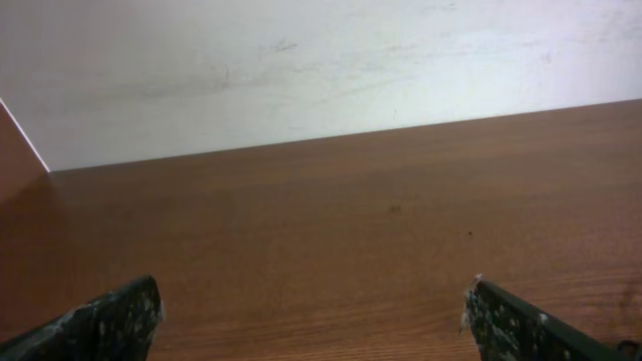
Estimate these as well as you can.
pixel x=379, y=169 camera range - 49.3 cm.
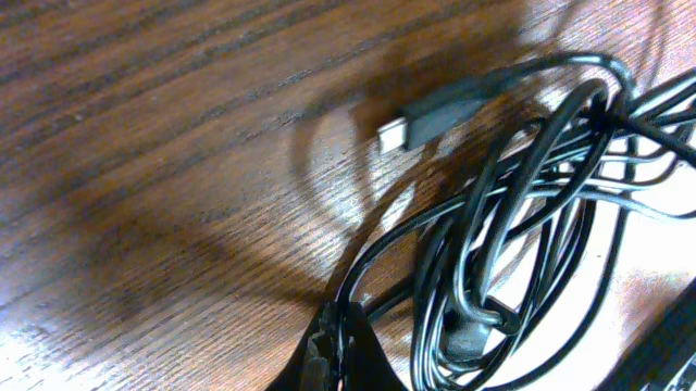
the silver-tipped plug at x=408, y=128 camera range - 8.8 cm.
